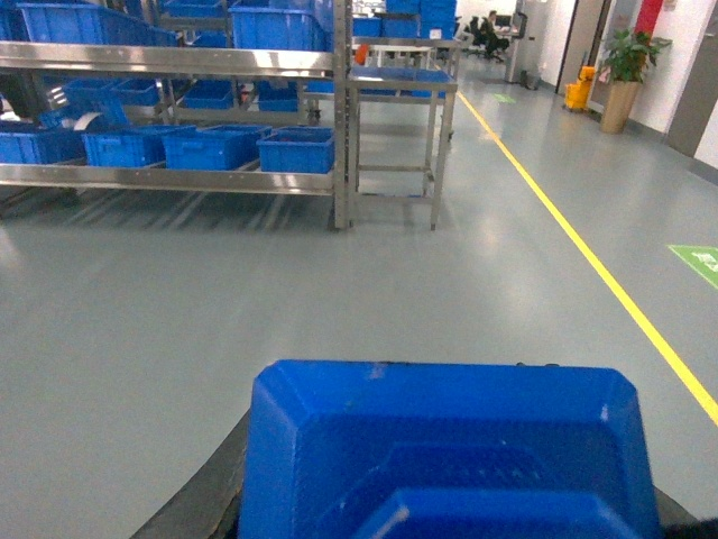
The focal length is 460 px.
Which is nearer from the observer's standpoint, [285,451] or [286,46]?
[285,451]

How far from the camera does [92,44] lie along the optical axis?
1979mm

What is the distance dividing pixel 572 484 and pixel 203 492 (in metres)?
0.05

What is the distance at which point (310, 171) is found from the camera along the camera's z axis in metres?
2.27

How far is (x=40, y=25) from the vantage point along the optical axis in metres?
1.95

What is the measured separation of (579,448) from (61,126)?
330.9 cm

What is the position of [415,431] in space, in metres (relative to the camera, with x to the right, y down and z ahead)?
(0.007, 0.022, 0.065)

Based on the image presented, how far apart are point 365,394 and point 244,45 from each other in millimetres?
2240

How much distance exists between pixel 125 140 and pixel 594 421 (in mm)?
2667

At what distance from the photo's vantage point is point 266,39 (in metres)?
1.96

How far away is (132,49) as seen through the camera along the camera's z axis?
1969 millimetres

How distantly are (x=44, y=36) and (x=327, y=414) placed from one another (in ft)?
8.56

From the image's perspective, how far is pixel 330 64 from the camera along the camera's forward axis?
1990mm

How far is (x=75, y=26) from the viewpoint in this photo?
1.95 m

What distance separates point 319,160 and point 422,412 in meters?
2.29

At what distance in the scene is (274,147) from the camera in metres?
2.23

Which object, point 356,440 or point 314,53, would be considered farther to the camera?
point 314,53

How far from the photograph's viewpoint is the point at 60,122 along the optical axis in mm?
2665

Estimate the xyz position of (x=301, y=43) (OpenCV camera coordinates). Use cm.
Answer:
(-29.4, -103.6, 195.8)

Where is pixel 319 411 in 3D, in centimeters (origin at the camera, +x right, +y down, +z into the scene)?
(-0.7, 1.8, 6.3)

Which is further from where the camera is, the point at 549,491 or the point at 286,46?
the point at 286,46
